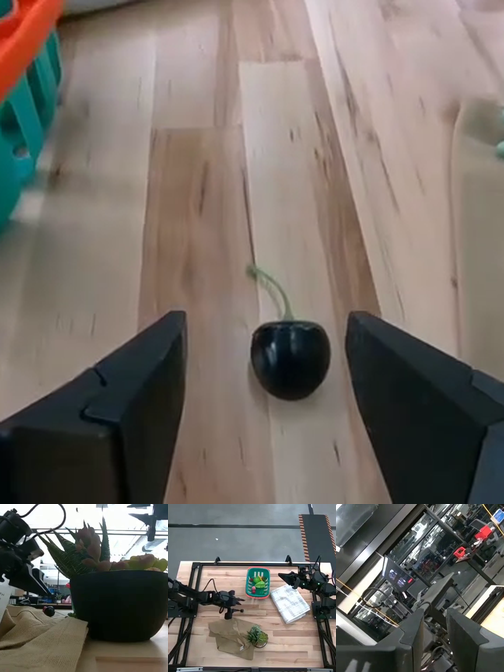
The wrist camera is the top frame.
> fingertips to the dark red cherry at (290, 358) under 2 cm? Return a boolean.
false
